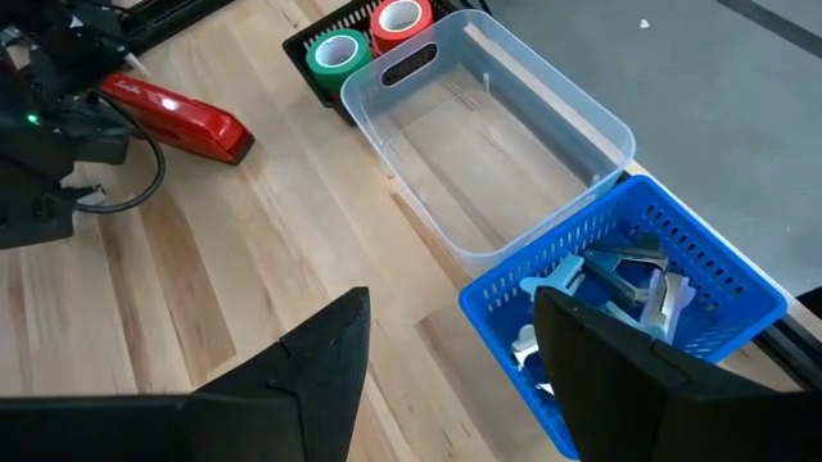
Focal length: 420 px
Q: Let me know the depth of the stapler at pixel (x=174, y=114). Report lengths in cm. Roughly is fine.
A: 41
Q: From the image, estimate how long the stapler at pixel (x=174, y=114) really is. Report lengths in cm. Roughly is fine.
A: 17
